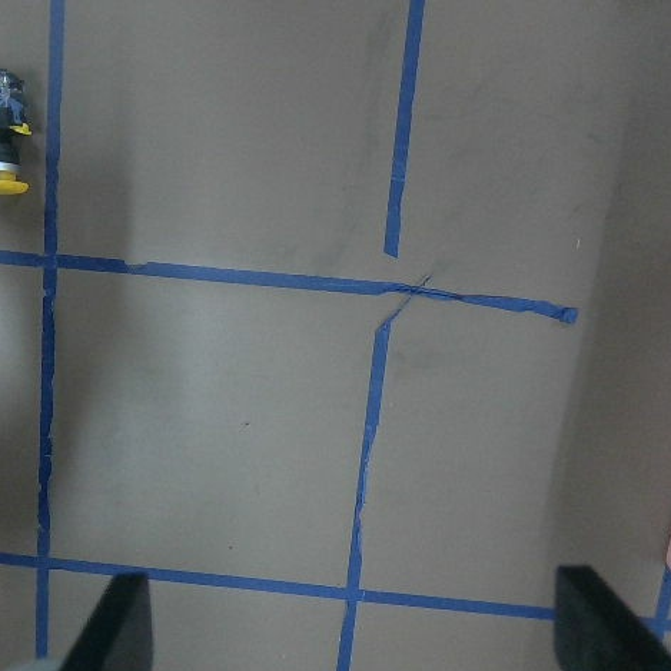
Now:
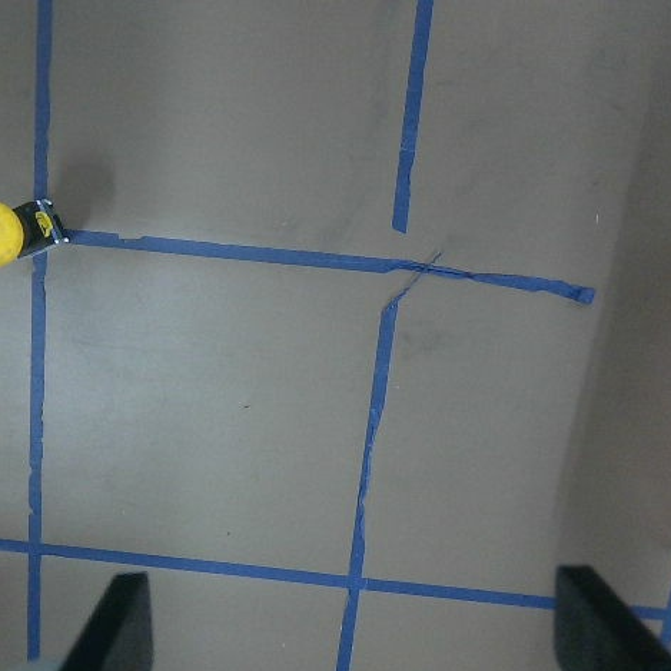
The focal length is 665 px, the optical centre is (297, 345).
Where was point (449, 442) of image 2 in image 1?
[442, 457]
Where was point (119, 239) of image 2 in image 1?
[125, 265]
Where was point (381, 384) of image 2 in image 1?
[375, 401]
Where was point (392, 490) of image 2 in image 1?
[387, 503]
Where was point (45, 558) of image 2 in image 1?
[53, 572]
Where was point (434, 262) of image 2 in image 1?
[424, 285]
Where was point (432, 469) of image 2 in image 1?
[426, 484]
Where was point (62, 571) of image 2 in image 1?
[70, 585]
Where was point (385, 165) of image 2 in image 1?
[377, 193]
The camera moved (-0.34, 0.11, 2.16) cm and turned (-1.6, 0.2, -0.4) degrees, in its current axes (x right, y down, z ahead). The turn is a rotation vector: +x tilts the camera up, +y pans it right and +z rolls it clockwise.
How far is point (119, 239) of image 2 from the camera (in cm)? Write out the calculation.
Same point in image 1: (125, 265)
Lens distortion: small
With the camera's turn undone = (125, 265) rotated by (1.6, -0.2, 0.4) degrees = (122, 245)
Disparity in y = 245 - 239 = 6 px, too small to triangulate
Estimated depth ≈ 45.3 cm
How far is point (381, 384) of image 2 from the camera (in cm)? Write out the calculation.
Same point in image 1: (375, 401)
Lens distortion: small
With the camera's turn undone = (375, 401) rotated by (1.6, -0.2, 0.4) degrees = (372, 383)
Disparity in x = 372 - 381 = -9 px, too small to triangulate
Estimated depth ≈ 46.4 cm
